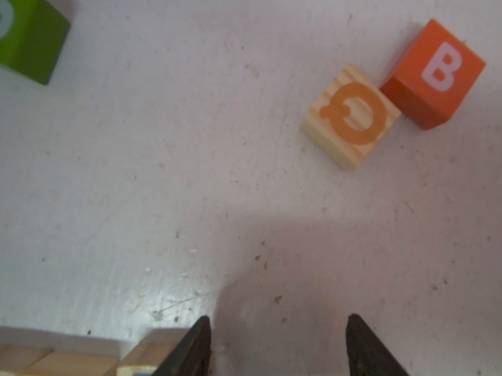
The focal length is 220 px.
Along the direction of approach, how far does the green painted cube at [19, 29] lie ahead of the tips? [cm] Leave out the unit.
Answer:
4.8
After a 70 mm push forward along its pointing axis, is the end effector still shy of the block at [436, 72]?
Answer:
No
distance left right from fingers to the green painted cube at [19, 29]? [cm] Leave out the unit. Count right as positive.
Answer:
-10.9
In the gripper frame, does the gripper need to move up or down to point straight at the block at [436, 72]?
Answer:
up
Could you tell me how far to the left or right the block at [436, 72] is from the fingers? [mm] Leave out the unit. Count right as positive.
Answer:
66
